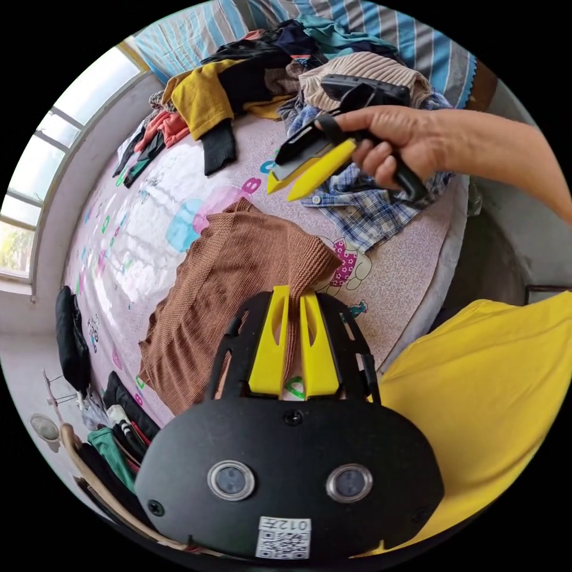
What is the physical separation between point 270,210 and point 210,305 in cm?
20.9

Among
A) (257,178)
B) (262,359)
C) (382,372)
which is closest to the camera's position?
(262,359)

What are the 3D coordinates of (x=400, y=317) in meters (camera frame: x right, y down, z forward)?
(0.182, 0.043, 0.236)

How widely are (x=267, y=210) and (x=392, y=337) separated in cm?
31.7

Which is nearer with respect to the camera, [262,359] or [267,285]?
[262,359]

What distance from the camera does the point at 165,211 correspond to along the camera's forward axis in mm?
366

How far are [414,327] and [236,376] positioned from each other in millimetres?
288

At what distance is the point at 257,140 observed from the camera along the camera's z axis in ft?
1.069

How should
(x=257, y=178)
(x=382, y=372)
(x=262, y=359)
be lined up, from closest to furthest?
(x=262, y=359), (x=382, y=372), (x=257, y=178)

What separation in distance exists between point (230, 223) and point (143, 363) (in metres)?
0.406

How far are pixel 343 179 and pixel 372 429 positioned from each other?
325 mm

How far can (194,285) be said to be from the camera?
0.925 feet

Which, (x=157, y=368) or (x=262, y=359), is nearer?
(x=262, y=359)

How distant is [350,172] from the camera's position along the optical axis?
0.239 meters

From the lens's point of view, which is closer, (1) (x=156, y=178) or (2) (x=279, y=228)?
(2) (x=279, y=228)

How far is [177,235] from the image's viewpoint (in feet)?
1.132

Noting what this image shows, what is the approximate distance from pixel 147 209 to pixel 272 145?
0.430m

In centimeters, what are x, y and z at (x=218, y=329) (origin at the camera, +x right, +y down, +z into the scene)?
(-11.7, 6.6, 26.8)

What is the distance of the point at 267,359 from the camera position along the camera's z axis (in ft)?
0.239

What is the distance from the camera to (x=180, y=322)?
11.06 inches

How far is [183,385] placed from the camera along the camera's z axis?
272 mm

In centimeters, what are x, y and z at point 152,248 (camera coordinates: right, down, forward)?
(-37.2, -11.6, 36.7)

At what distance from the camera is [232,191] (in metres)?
0.326
